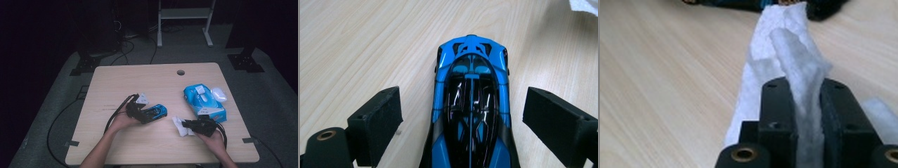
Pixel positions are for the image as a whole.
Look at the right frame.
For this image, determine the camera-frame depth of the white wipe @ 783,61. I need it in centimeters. I'd estimate 11.5 centimeters.
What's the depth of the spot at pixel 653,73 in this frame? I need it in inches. Depth: 8.7 inches.
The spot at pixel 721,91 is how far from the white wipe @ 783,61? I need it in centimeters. It comes to 8.1 centimeters.
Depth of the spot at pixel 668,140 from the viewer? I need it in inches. Roughly 7.2 inches from the viewpoint.
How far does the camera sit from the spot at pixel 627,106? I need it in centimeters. 21.1 centimeters.
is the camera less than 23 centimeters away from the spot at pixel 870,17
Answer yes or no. Yes
